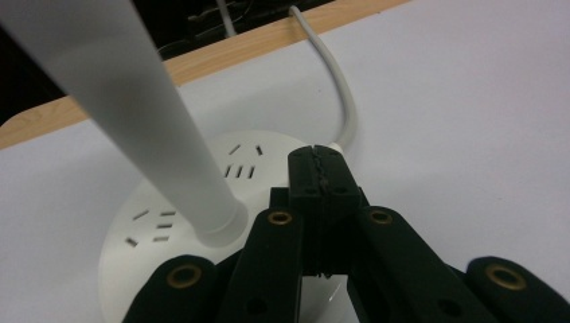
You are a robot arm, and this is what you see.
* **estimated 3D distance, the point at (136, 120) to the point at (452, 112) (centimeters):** 18.4
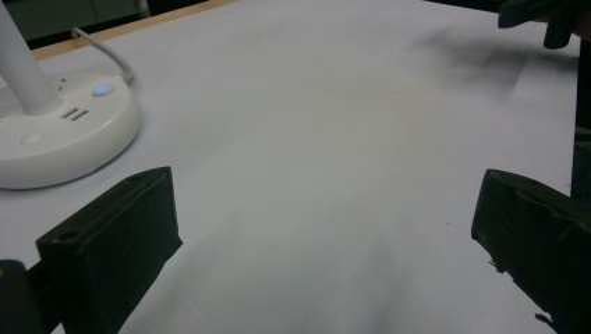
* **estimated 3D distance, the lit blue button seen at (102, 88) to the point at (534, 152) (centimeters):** 34.7
